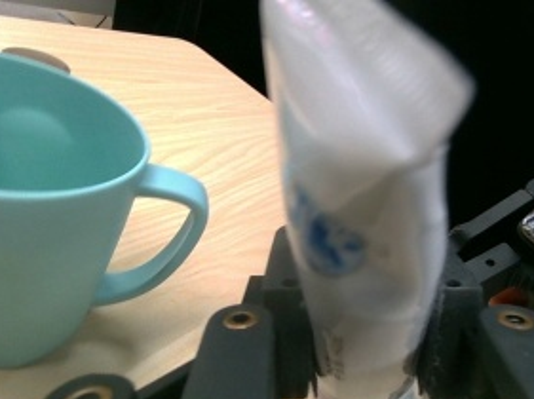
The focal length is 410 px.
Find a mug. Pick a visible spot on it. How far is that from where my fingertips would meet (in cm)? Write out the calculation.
Where the fingertips would meet: pixel (350, 255), depth ≈ 11.4 cm
Mug: pixel (35, 171), depth ≈ 18.8 cm
Ahead = object depth - fingertip depth = 18.8 - 11.4 = 7.4 cm
Right of the fingertips ≈ -13.8 cm
Down from the fingertips ≈ -3.3 cm
Distance = sqrt(ahead^2 + right^2 + down^2) = sqrt(7.4^2 + (-13.8)^2 + (-3.3)^2) = 16.0 cm
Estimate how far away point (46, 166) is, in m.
0.187
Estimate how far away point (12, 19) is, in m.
0.395
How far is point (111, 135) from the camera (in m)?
0.174
